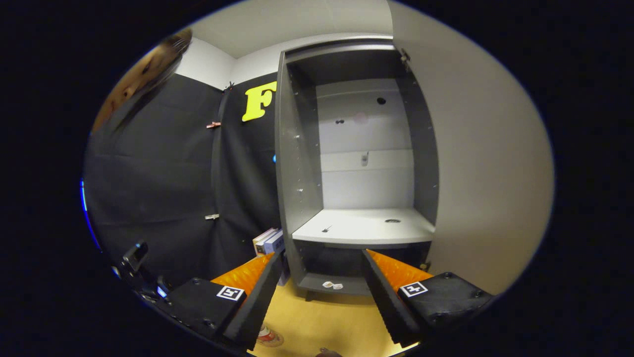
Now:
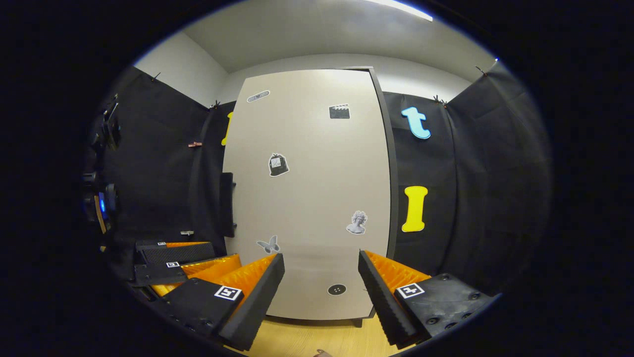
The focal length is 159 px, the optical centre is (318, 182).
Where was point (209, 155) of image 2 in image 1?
[231, 134]
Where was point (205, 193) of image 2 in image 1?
[229, 173]
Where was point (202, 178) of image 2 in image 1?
[225, 158]
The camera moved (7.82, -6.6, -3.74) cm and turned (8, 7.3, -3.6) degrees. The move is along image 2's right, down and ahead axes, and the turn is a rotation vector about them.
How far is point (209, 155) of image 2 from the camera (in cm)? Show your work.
Same point in image 1: (231, 134)
Lens distortion: too large to triangulate
Depth by eye ≈ 89.2 cm
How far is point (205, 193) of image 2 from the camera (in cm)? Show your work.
Same point in image 1: (229, 173)
Lens distortion: too large to triangulate
Depth by eye ≈ 86.0 cm
